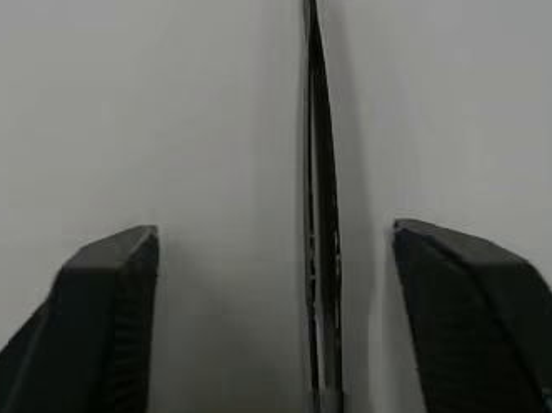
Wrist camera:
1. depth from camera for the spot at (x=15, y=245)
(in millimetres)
approximately 96 mm
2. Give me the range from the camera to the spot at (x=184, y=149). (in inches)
approximately 4.2 in
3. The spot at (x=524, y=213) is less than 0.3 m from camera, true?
yes
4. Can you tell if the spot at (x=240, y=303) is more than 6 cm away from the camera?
yes
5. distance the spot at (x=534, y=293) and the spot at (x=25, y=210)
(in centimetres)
approximately 7.2 cm
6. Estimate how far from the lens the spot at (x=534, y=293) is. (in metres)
approximately 0.072 m
